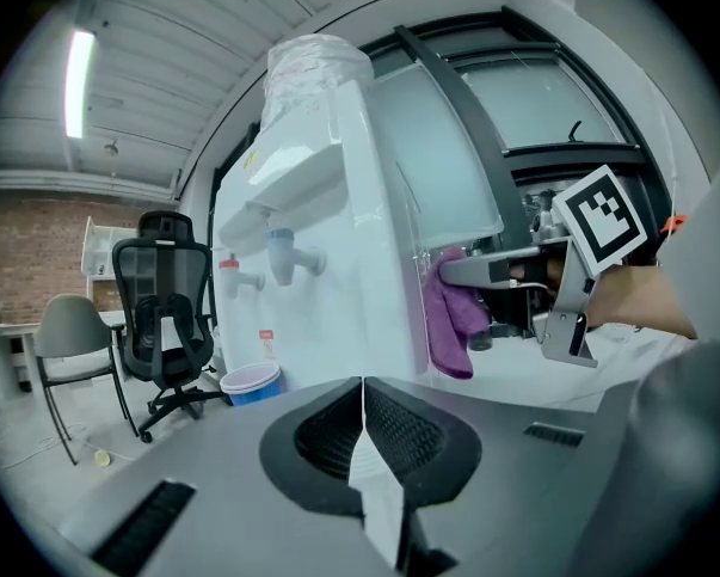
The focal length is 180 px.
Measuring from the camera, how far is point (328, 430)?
0.070 meters

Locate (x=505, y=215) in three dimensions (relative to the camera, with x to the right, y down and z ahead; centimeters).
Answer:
(54.3, -27.4, 53.8)

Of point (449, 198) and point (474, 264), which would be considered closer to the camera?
point (474, 264)

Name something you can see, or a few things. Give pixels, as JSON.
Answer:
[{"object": "bottle", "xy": [320, 62]}]

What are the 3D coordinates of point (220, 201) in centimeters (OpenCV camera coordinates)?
(-22.9, -14.4, 23.5)

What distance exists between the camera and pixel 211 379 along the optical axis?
115.8cm

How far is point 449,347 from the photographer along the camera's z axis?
17.0 cm

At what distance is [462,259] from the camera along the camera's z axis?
163 millimetres

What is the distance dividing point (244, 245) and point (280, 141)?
161mm

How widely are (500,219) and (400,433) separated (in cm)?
79.7

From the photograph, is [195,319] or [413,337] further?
[195,319]

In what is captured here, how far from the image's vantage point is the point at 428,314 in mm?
193

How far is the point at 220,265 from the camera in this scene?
0.186m

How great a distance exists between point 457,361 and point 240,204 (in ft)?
1.019

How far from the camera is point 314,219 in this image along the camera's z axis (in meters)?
0.182

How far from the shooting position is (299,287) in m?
0.195

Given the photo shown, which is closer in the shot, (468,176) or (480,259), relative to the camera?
(480,259)

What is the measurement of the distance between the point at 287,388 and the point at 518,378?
548mm
